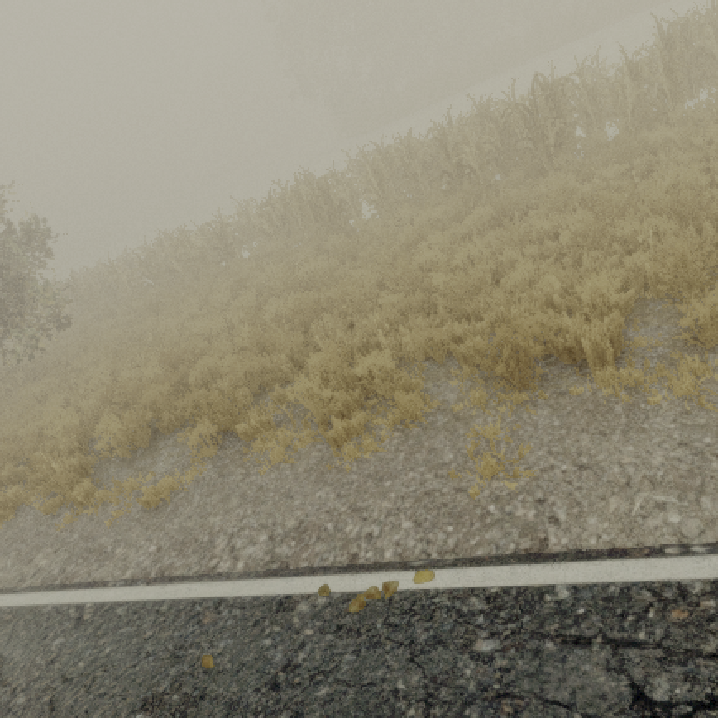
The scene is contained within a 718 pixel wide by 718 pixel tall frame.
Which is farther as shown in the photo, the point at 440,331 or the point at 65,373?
the point at 65,373

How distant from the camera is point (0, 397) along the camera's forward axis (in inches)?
575

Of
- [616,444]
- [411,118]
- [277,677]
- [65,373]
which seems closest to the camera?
[277,677]

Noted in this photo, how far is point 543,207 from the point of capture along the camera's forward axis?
863 centimetres

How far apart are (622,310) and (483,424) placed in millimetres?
2023

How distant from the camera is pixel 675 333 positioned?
5.21 m

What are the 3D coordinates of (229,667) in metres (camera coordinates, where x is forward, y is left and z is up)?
(3.80, 0.95, -2.21)

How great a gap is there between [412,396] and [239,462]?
246 centimetres

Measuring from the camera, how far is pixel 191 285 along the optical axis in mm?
16478

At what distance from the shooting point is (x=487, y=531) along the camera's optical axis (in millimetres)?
4115

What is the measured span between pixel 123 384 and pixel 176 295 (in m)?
6.30

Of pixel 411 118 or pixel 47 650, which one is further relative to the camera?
pixel 411 118

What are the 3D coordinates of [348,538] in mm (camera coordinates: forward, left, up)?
(4655, 109, -1560)

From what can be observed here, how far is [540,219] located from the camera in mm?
8751

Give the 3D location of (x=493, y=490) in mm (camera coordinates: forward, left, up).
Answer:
(4478, -1102, -1083)

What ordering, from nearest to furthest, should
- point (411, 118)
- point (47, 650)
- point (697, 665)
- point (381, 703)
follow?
point (697, 665) < point (381, 703) < point (47, 650) < point (411, 118)

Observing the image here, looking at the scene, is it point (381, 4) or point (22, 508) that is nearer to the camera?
point (22, 508)

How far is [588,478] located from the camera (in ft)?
13.7

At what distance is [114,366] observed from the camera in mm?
11903

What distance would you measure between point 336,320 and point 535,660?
20.7ft

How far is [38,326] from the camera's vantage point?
14.4m
